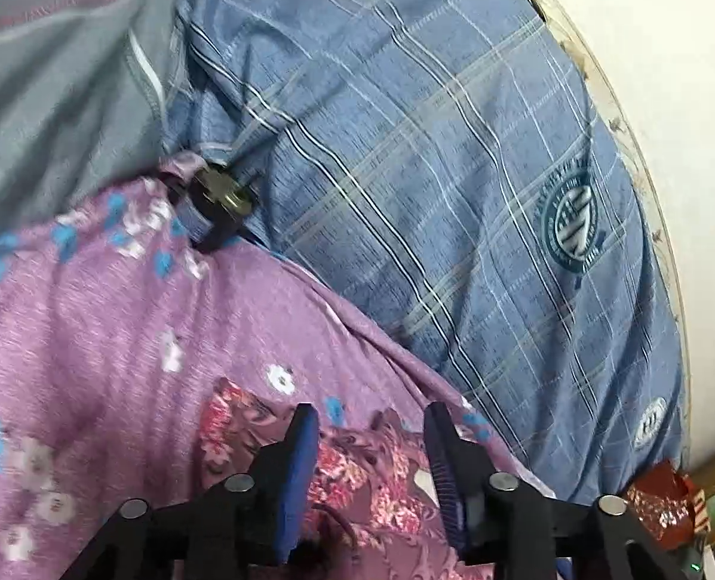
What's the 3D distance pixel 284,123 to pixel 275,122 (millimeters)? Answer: Estimated: 5 millimeters.
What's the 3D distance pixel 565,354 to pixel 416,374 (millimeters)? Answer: Estimated: 150 millimeters.
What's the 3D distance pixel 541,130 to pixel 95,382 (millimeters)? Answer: Estimated: 314 millimeters.
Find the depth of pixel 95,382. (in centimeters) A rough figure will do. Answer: Roughly 12 centimeters.
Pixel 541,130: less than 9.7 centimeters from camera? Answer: no
